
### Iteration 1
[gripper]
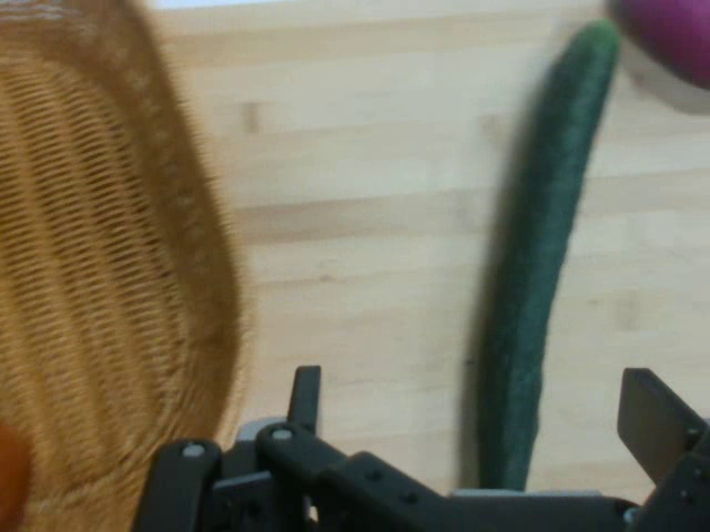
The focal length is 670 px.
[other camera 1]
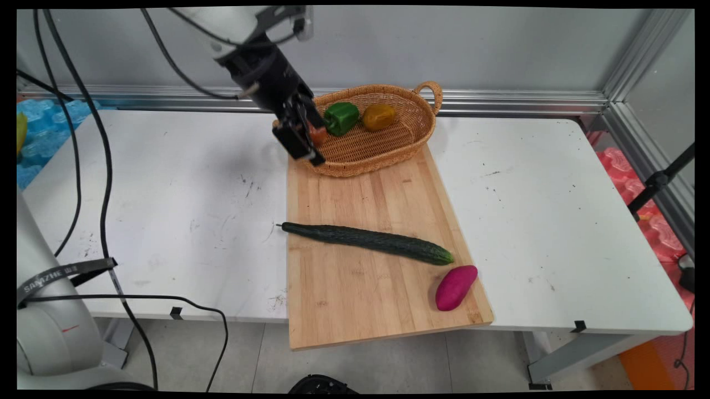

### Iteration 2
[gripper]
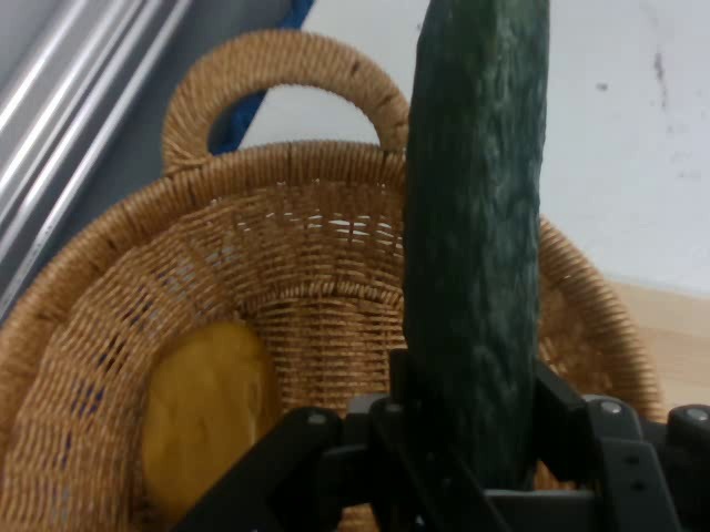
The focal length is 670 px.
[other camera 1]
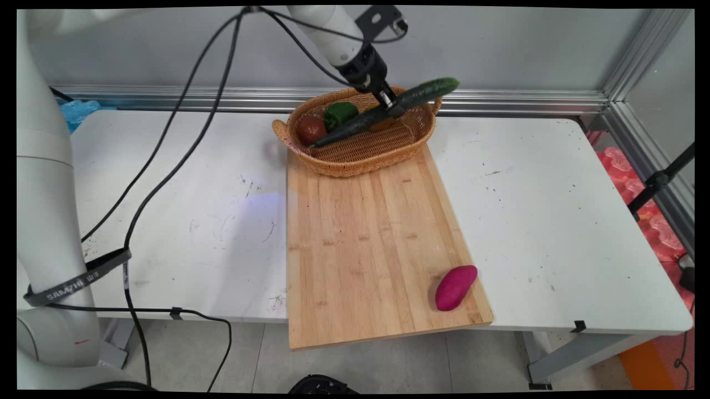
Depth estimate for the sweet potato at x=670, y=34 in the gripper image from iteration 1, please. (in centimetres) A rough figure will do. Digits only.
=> 43
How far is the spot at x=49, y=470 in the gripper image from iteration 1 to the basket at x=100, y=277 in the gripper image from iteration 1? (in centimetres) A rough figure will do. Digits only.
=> 11
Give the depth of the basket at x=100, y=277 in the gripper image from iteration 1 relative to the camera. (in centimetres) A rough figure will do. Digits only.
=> 39
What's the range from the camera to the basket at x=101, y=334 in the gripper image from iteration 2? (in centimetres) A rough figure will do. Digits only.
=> 28
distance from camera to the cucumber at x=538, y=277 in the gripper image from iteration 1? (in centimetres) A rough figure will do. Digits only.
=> 38
